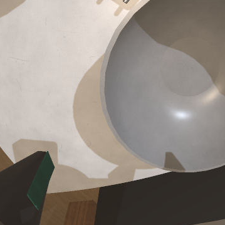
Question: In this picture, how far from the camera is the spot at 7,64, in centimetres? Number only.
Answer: 17.8

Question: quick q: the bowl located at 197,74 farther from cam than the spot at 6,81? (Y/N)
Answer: N

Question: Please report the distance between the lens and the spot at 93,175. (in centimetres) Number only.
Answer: 25.3

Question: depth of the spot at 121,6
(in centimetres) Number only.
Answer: 13.8

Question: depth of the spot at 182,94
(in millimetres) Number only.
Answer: 171

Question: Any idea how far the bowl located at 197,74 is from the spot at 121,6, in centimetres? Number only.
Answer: 9.4

